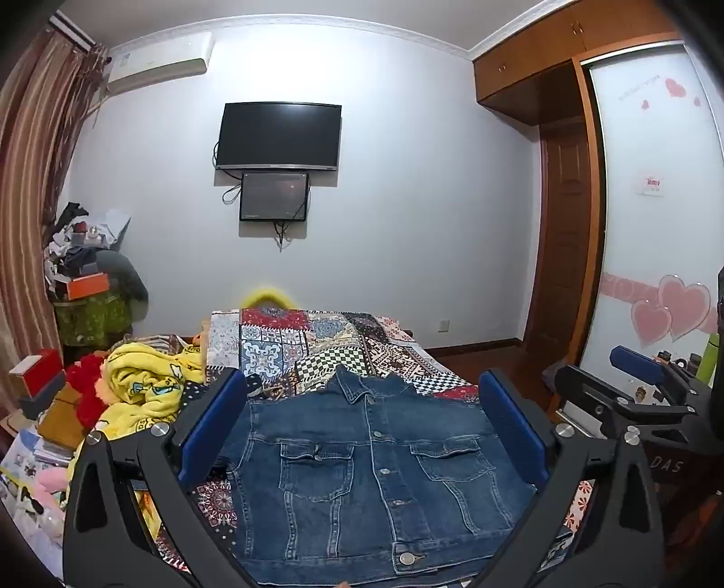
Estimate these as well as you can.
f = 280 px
Could you check which is nearer to the camera, the spot at pixel (447, 356) or the blue denim jacket located at (362, 475)?
blue denim jacket located at (362, 475)
Is the distance from the camera to the crumpled yellow blanket located at (145, 385) smaller than the distance from the camera to the bed located at (317, 344)?
Yes
Need to know if the spot at pixel (451, 387) is further from the camera than the spot at pixel (214, 291).
No
The spot at pixel (446, 80) is how far from the camera? Measure in mm. Leave out the unit.
1564
Which of these two is further from the camera: the spot at pixel (462, 94), the spot at pixel (407, 354)?
spot at pixel (462, 94)
What distance is the spot at pixel (496, 77) from the camera at? Measure in mm. Leave out the unit.
1359
